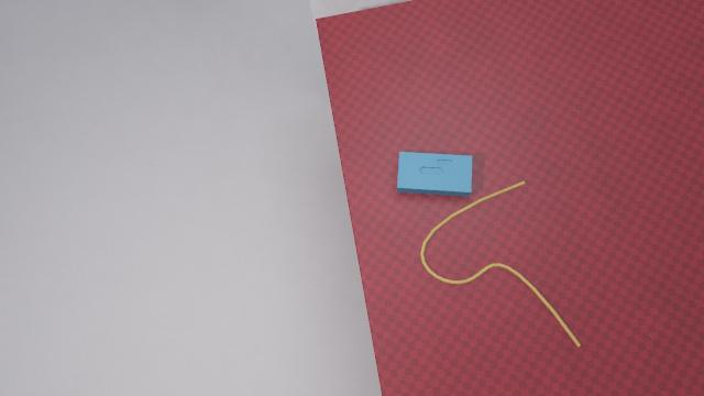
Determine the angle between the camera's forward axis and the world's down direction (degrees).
16°.
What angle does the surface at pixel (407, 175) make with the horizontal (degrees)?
0°.
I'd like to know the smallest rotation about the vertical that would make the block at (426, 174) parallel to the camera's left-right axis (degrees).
5°.
